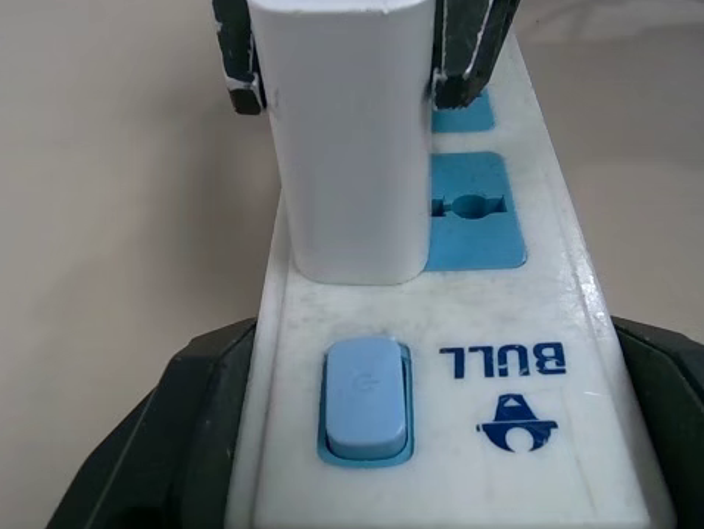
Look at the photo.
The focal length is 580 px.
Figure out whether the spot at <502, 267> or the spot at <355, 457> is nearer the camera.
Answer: the spot at <355, 457>
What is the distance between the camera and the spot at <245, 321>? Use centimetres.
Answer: 9.7 cm
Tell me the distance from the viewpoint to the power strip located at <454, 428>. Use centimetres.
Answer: 7.9 cm
